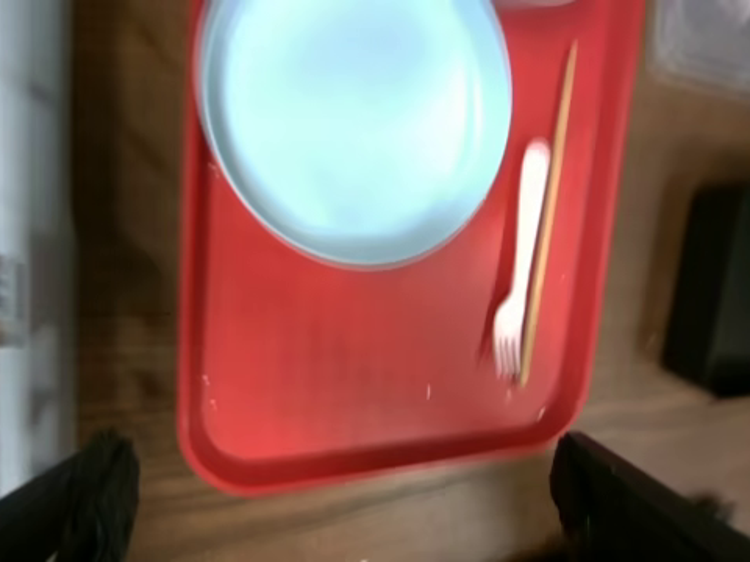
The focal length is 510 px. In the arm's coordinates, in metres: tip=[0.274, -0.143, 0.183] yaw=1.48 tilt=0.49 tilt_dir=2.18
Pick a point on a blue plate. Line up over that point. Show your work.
Blue plate: pixel (353, 116)
Where the gripper would land: (209, 293)
Offset right in the image ≈ 0.082 m
Offset up in the image ≈ 0.098 m
Image right, in the arm's axes = (cos(yaw), sin(yaw)) = (cos(1.48), sin(1.48)) = (0.091, 0.996)
Image up, in the arm's axes = (-sin(yaw), cos(yaw)) = (-0.996, 0.091)
Move = offset right × image right + offset up × image up = 0.082 × (0.091, 0.996) + 0.098 × (-0.996, 0.091) = (-0.090, 0.091) m
New position = tip + move = (0.274, -0.143) + (-0.090, 0.091) = (0.184, -0.052) m
Length of the move = √((-0.090)² + 0.091²) = 0.128 m
Lined up already (within 0.02 m)? 0.128 ≥ 0.02, so no
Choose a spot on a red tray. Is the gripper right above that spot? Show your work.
Red tray: pixel (316, 412)
Where the gripper would land: (209, 293)
Offset right in the image ≈ 0.061 m
Offset up in the image ≈ -0.078 m
Image right, in the arm's axes = (cos(yaw), sin(yaw)) = (cos(1.48), sin(1.48)) = (0.091, 0.996)
Image up, in the arm's axes = (-sin(yaw), cos(yaw)) = (-0.996, 0.091)
Move = offset right × image right + offset up × image up = 0.061 × (0.091, 0.996) + (-0.078) × (-0.996, 0.091) = (0.083, 0.054) m
New position = tip + move = (0.274, -0.143) + (0.083, 0.054) = (0.357, -0.089) m
Length of the move = √(0.083² + 0.054²) = 0.099 m
Lined up (within 0.02 m)? 0.099 ≥ 0.02, so no
